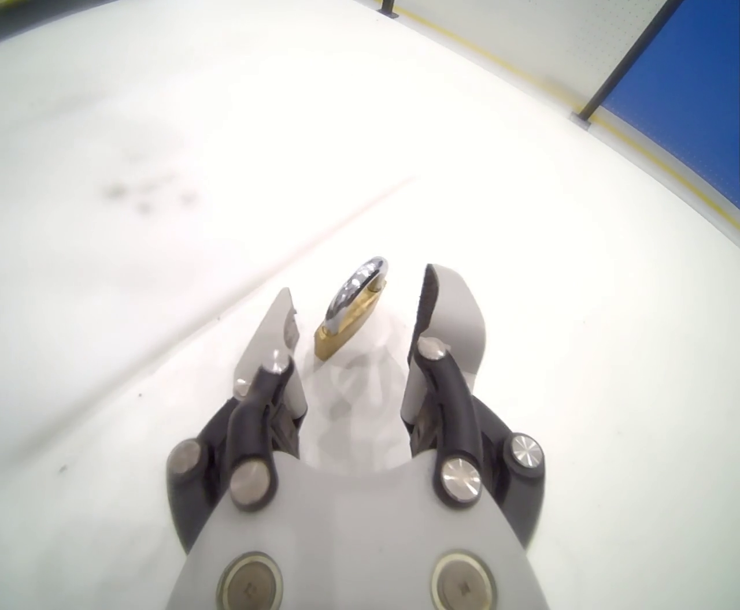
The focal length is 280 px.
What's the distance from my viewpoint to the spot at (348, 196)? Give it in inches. ~8.0 in.
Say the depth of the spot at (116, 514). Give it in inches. ~4.2 in.
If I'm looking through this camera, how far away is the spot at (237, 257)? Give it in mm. ~166 mm.
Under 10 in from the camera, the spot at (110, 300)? Yes.
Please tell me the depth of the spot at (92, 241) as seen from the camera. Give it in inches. ~6.1 in.
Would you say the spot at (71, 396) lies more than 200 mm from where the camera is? No.
